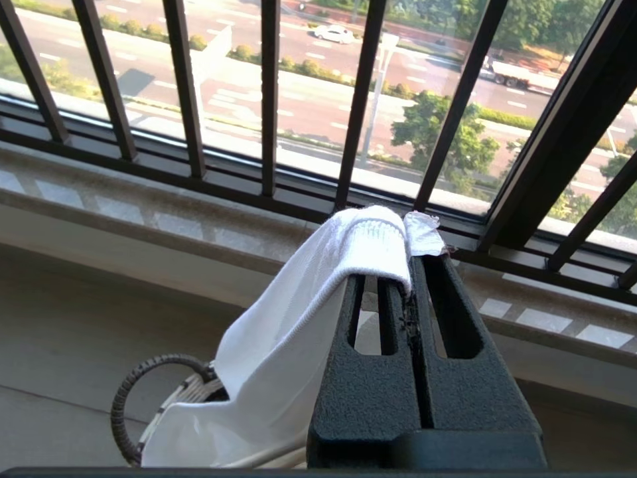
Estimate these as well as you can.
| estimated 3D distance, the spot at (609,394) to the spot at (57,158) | 115.7cm. |
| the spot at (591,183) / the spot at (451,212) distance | 23.3cm. |
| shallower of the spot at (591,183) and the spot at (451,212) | The spot at (591,183). |
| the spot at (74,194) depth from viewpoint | 81.3cm. |
